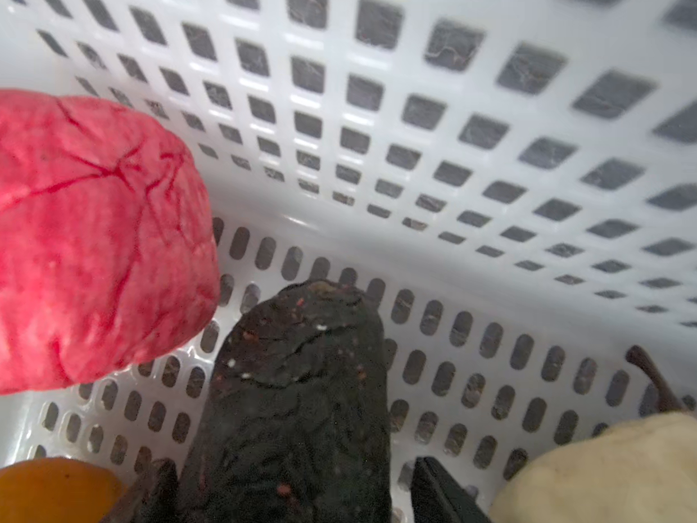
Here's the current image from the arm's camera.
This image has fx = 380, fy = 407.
left or right of the jaws: the white perforated basket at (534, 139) -> right
vertical offset, wrist-cam image, gripper line to the white perforated basket
[mm] -> 78 millimeters up
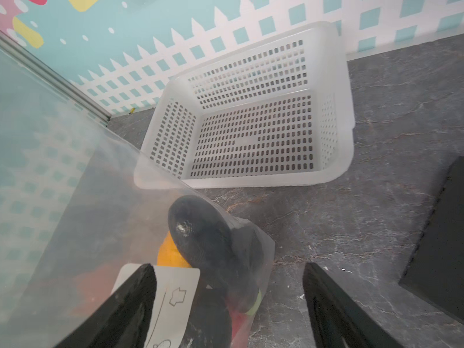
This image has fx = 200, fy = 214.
left or right of the jaws: the white basket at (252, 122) -> right
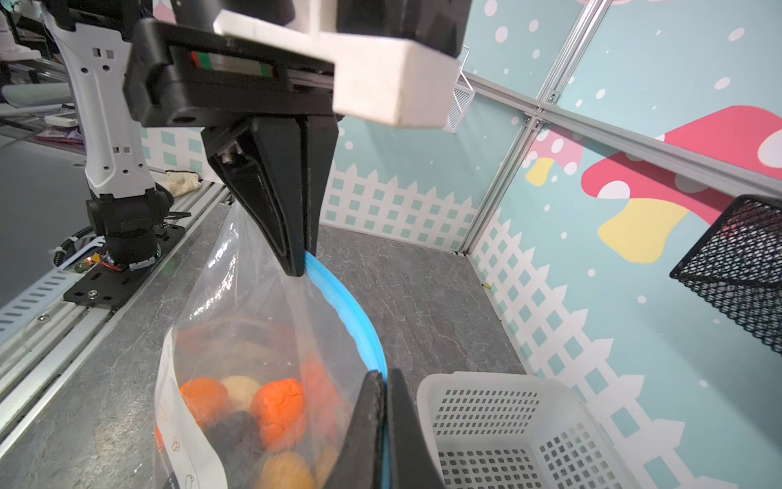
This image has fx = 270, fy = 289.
left or right of the jaws: the white basket at (511, 432) -> right
